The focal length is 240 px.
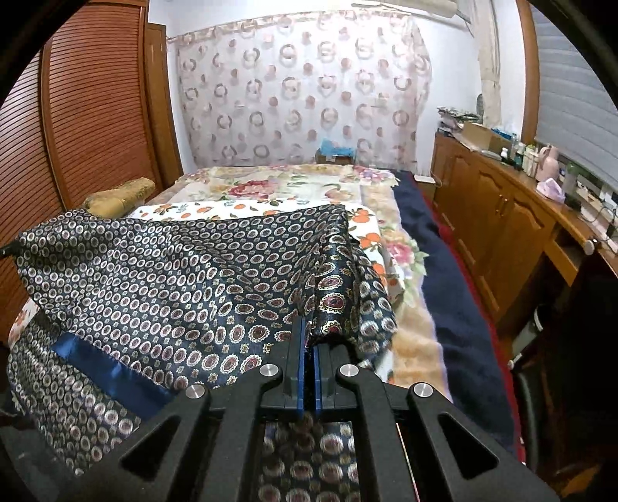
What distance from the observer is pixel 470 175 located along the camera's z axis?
4.206 ft

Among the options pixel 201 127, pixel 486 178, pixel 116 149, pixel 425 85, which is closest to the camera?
pixel 116 149

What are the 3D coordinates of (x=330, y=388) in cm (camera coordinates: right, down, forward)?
(0.8, 4.1, 7.5)

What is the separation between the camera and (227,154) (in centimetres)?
210.0

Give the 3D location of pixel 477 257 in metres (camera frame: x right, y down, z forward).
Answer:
(1.083, -0.064, 1.262)

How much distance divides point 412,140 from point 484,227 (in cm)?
110.4

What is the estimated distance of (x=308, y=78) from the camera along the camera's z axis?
1.596m

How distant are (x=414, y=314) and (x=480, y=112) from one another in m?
1.952

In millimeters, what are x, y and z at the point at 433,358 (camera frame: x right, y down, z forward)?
(282, 201, 459)

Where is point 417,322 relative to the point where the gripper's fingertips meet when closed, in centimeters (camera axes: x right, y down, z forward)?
(26.9, 9.7, 41.1)

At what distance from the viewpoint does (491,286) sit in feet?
3.622

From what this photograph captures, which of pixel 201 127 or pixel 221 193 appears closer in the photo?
pixel 221 193

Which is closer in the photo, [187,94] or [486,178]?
[486,178]

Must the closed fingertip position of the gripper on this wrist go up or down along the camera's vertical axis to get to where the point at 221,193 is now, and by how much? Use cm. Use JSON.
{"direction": "up", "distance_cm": 41.9}

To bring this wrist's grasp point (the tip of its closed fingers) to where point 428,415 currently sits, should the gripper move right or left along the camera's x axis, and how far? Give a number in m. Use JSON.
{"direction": "right", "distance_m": 0.035}

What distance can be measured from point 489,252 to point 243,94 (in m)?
2.263

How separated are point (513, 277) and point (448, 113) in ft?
4.606

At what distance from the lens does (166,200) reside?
3.451 feet

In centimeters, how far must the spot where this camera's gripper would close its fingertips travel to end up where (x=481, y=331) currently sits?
59.5

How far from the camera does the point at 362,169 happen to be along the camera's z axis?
138.0cm

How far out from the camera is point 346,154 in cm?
183.8

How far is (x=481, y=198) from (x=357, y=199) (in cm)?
86.9

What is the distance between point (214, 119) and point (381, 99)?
60.21 inches

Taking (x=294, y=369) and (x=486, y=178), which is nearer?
(x=294, y=369)

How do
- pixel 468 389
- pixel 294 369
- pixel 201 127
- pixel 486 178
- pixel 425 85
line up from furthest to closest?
pixel 201 127 > pixel 425 85 > pixel 486 178 > pixel 468 389 > pixel 294 369

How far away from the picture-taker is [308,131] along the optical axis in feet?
6.282

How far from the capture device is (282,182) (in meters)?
1.256
